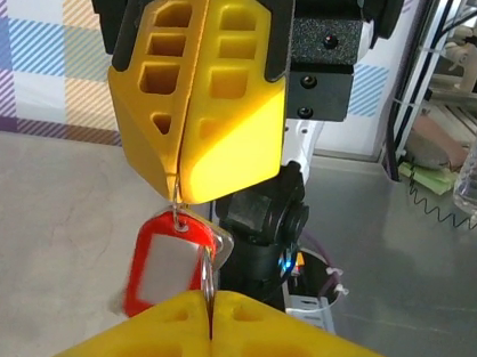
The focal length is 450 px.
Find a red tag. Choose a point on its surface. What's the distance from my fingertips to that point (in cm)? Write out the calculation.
Where the fingertips would meet: pixel (210, 319), depth ≈ 9.3 cm
Red tag: pixel (166, 259), depth ≈ 11.6 cm
Ahead = object depth − fingertip depth = 11.6 − 9.3 = 2.3 cm
Right of the fingertips ≈ -1.1 cm
Down from the fingertips ≈ -0.7 cm
Distance = √(ahead² + right² + down²) = √(2.3² + (-1.1)² + (-0.7)²) = 2.6 cm
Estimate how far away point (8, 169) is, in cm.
63.1
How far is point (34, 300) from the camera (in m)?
0.445
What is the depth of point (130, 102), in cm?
11.9
